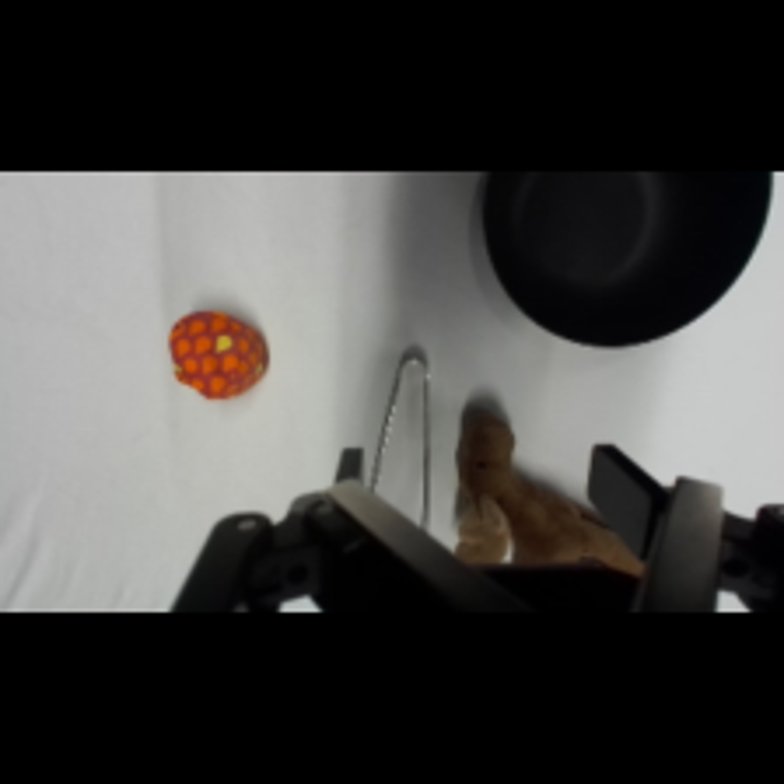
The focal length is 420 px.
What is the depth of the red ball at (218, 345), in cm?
31.0
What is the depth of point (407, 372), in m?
0.354
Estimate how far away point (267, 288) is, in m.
0.341
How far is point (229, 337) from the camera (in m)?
0.311
